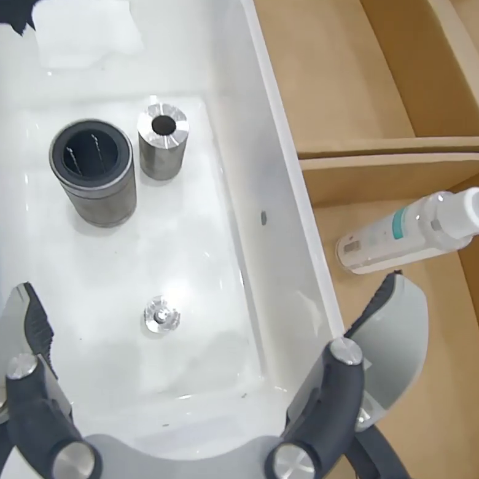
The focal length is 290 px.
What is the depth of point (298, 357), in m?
0.19
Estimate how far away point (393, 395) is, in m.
0.08
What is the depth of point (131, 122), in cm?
26.6
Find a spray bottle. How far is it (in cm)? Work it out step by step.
Position in the image: (440, 223)
Edge pixels: (428, 196), (446, 252)
Size in the image = √((446 − 428)² + (252 − 196)²) = 59 px
Actual size ≈ 3.7 cm
Depth = focal length × actual size / size in the image = 290 × 3.7 / 59 = 18.2 cm
